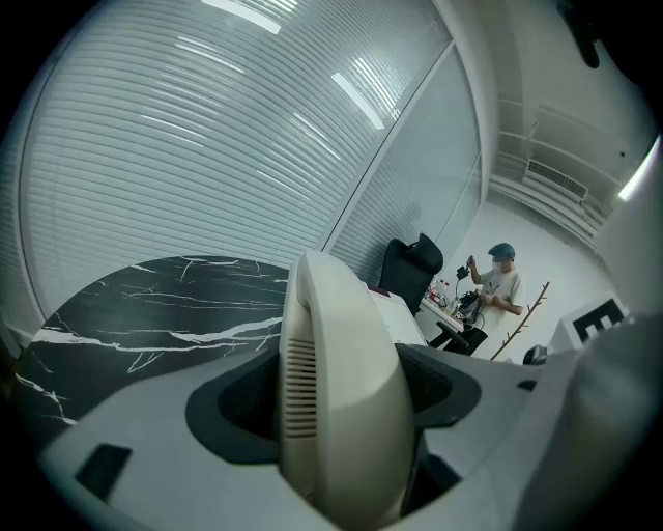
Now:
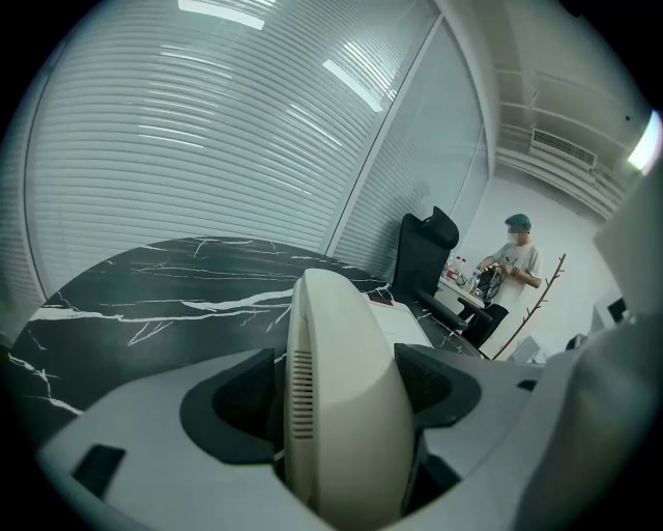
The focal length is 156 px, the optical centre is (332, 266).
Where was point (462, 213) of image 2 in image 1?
[450, 237]
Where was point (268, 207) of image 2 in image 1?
[256, 227]
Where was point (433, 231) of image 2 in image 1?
[418, 256]
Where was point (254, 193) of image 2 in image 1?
[243, 212]
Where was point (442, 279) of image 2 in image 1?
[424, 301]
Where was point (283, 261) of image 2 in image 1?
[265, 286]
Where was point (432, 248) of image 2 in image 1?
[416, 272]
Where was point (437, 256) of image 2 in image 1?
[420, 280]
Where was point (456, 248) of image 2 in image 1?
[440, 272]
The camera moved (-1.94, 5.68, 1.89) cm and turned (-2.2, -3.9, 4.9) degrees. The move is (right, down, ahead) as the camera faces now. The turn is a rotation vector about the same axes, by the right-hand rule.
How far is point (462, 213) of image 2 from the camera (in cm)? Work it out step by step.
Match in image 1: (450, 237)
Lens distortion: too large to triangulate
Estimated depth: about 131.2 cm
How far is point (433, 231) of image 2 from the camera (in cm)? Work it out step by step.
Match in image 1: (418, 256)
Lens distortion: too large to triangulate
Estimated depth: about 73.3 cm
